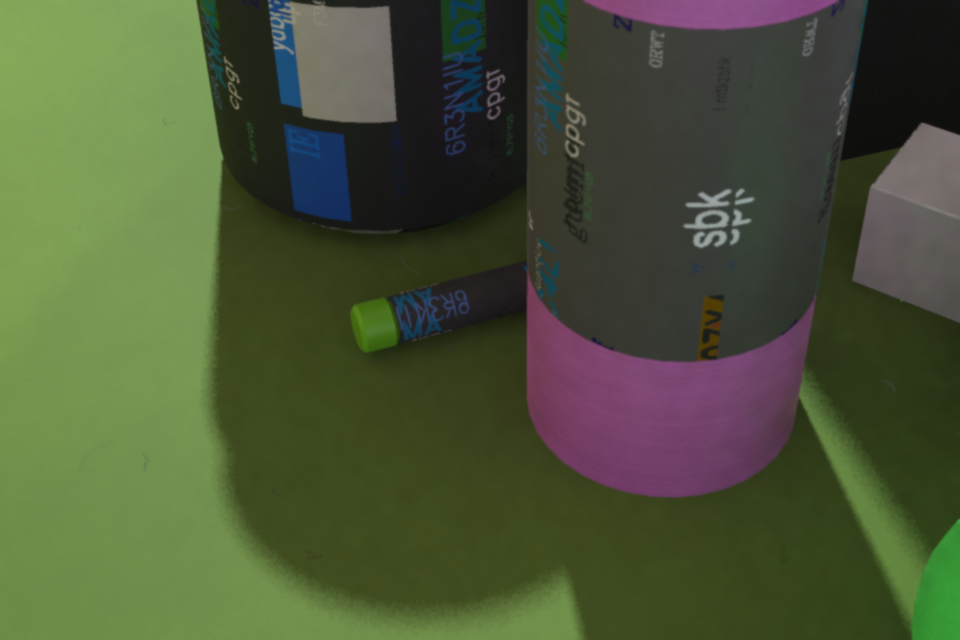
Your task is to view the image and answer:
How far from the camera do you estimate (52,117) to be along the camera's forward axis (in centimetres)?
43.6

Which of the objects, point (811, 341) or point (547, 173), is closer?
point (547, 173)

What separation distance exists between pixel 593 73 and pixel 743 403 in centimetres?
8.4

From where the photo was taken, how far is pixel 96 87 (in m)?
0.446

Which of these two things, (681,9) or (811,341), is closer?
(681,9)

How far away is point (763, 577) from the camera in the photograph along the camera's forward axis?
317 millimetres

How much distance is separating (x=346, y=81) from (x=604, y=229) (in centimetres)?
9.5

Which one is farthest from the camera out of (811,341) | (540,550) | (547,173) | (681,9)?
(811,341)

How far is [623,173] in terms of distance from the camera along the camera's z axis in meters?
0.278

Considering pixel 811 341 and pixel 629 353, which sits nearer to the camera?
pixel 629 353

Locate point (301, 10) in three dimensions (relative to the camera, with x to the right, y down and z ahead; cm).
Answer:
(-3.9, -6.8, 34.8)

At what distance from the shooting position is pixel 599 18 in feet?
0.852

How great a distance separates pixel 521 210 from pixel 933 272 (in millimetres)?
103

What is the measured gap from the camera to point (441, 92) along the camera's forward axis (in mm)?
364

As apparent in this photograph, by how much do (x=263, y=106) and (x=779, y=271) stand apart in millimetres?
139

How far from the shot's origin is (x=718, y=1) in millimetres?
250

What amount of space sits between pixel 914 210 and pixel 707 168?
0.103 m

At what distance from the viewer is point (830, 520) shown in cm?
32.7

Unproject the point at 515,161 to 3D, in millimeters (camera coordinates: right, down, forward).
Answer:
(9, -39, 393)

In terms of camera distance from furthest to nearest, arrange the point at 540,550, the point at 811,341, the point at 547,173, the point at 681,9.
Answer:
the point at 811,341, the point at 540,550, the point at 547,173, the point at 681,9

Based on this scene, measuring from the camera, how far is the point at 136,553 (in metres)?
0.324

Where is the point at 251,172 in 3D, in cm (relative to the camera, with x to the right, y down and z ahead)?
(-5.7, -3.7, 39.3)
